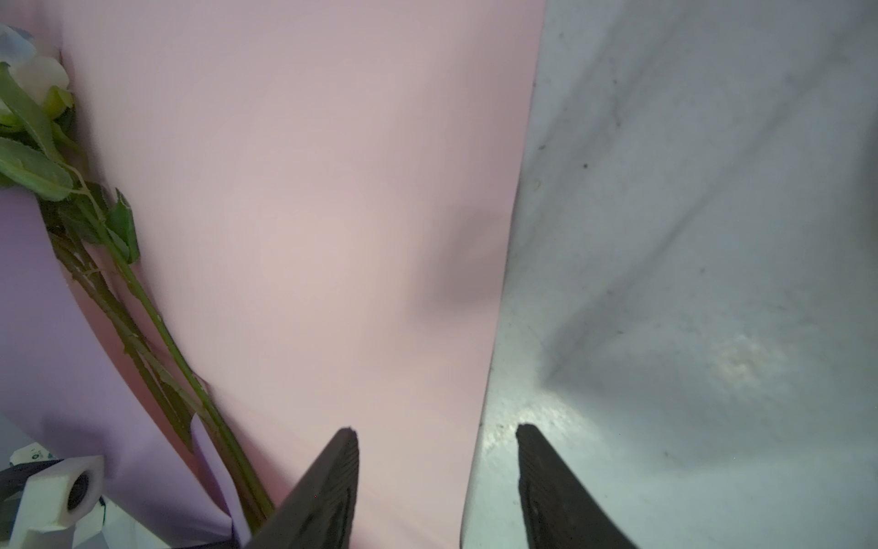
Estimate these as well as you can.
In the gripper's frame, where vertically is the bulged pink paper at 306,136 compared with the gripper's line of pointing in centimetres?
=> 7.4 cm up
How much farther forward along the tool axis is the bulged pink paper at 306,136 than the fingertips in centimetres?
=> 9.4 cm
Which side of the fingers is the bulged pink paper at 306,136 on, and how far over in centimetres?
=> 5.7 cm to the left
